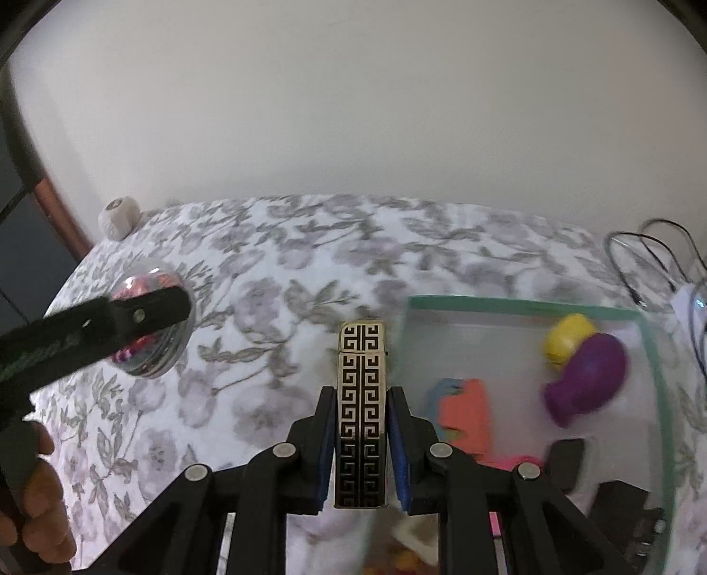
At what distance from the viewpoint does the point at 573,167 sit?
277 millimetres

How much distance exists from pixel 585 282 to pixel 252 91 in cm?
50.4

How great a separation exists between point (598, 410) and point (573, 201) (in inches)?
11.37

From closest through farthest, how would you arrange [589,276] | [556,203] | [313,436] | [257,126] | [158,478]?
[313,436] → [158,478] → [589,276] → [556,203] → [257,126]

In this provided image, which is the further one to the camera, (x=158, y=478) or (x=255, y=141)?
(x=255, y=141)

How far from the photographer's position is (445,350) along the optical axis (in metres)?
0.214

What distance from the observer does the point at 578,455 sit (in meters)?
0.107

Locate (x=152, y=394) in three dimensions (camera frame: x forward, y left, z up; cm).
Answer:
(23.4, 20.8, -10.4)

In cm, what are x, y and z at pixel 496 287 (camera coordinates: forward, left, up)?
(24.6, -13.1, 0.3)

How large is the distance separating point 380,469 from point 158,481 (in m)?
0.223

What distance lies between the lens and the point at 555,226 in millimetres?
296

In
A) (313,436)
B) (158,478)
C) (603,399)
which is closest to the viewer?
(313,436)

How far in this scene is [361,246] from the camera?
12.52 inches

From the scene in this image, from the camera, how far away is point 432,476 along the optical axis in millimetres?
67

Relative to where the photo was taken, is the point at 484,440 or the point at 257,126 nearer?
the point at 484,440

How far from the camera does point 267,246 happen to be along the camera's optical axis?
0.354 metres

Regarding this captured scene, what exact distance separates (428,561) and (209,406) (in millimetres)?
209

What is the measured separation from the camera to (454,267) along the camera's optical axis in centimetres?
27.0

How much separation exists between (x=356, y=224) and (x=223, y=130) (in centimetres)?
31.2

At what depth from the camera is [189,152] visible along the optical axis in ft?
1.547

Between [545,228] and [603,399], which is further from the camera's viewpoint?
[545,228]

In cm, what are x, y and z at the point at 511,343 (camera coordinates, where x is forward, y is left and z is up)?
(20.6, -12.6, -4.2)

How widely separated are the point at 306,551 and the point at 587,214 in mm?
492
